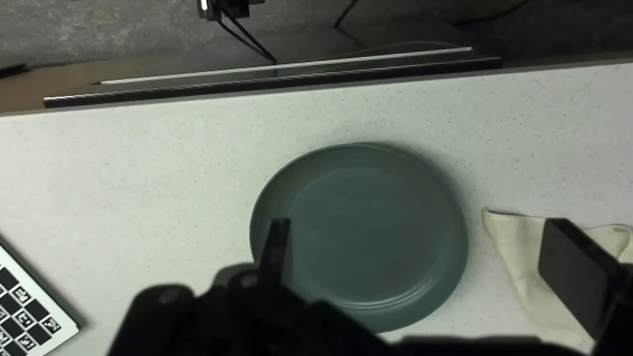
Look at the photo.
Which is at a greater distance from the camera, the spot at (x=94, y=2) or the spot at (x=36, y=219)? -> spot at (x=94, y=2)
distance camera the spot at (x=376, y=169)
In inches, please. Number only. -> 20.7
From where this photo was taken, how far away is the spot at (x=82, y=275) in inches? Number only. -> 26.5
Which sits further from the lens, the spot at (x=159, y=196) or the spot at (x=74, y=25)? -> spot at (x=74, y=25)
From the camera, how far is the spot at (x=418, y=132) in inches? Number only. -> 19.8
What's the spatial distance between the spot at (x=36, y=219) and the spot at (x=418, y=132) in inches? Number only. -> 20.8
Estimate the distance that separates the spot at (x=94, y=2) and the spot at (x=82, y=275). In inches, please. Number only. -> 42.7
